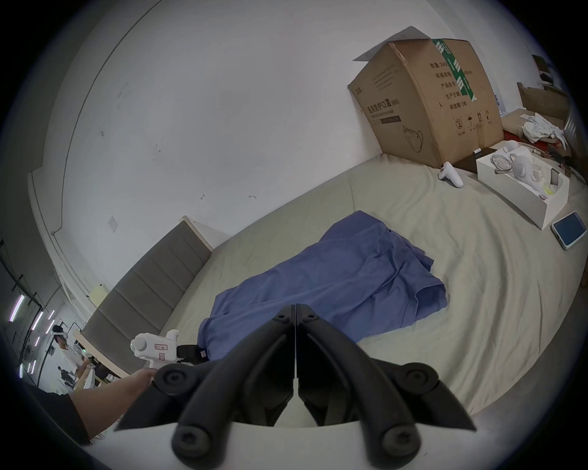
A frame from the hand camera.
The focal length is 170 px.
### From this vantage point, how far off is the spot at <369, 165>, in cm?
89.4 cm

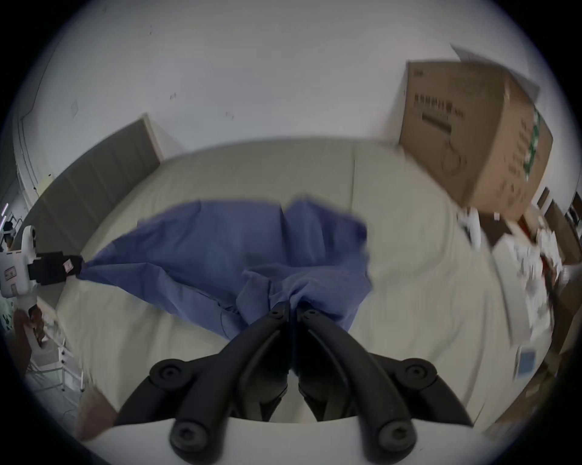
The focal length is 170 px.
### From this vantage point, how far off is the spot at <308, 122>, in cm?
76.6 cm

